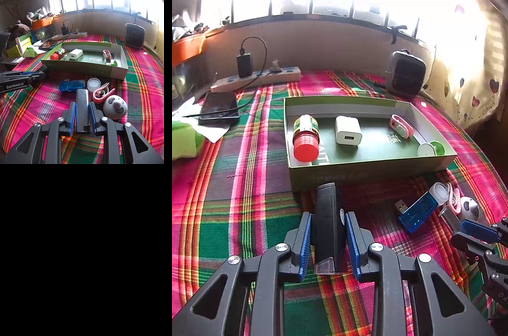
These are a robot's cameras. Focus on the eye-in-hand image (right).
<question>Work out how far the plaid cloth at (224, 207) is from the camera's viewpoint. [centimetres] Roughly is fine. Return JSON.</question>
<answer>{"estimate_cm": 13}</answer>
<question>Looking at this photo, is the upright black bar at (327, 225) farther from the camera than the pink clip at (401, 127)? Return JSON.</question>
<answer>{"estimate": false}</answer>
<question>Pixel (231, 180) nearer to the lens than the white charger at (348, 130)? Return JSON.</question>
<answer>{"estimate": true}</answer>
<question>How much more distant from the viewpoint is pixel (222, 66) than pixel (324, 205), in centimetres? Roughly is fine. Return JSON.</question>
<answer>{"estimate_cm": 25}</answer>
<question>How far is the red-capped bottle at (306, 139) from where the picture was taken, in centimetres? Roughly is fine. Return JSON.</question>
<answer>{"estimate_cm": 16}</answer>
